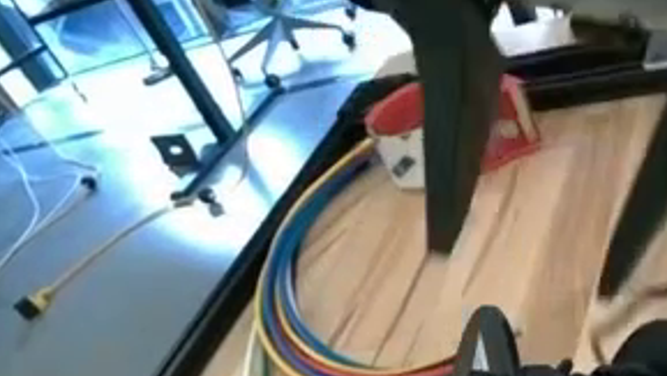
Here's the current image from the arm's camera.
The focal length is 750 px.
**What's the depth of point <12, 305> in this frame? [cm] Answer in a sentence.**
Point <12, 305> sits 298.1 centimetres from the camera.

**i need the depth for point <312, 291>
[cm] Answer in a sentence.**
Relative to the camera, point <312, 291> sits at a depth of 56.0 centimetres.

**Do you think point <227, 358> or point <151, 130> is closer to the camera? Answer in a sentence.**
Looking at point <227, 358> and point <151, 130>, the camera sits closer to point <227, 358>.

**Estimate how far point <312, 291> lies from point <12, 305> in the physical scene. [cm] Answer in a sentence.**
The actual distance between point <12, 305> and point <312, 291> is close to 272.8 centimetres.

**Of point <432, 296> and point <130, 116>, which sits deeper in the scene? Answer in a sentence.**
Of point <432, 296> and point <130, 116>, the one farther from the camera is point <130, 116>.

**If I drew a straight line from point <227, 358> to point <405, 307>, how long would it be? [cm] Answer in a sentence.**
The distance from point <227, 358> to point <405, 307> is 13.9 centimetres.

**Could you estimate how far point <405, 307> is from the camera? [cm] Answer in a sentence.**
The depth at point <405, 307> is 49.6 centimetres.

